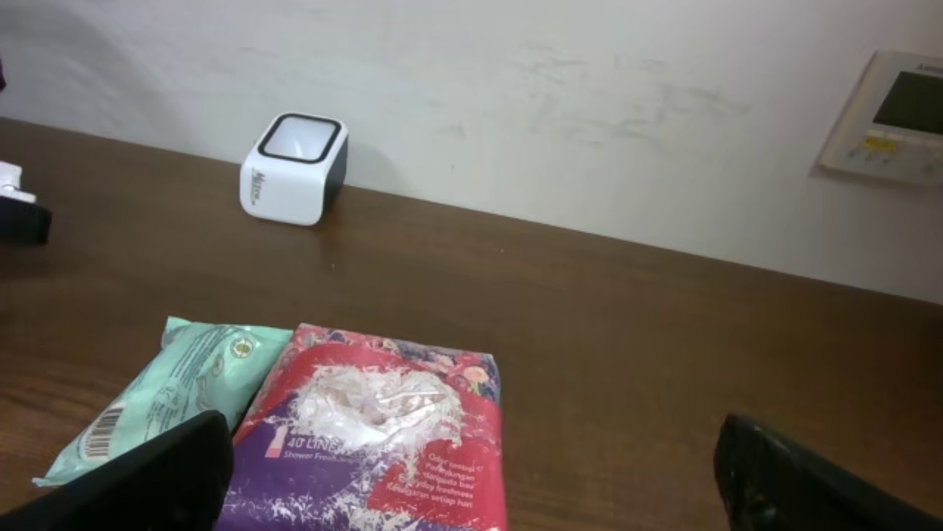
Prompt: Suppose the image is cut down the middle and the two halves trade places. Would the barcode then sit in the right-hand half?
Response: Yes.

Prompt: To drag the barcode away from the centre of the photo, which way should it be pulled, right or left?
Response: Left.

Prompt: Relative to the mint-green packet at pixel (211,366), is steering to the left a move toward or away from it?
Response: Toward.

